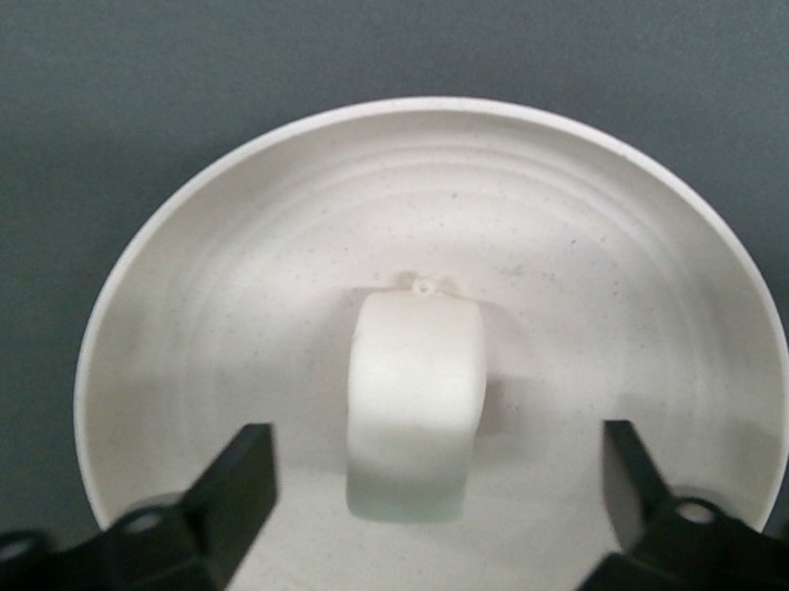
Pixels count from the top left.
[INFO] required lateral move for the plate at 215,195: left
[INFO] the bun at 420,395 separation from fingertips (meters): 0.026
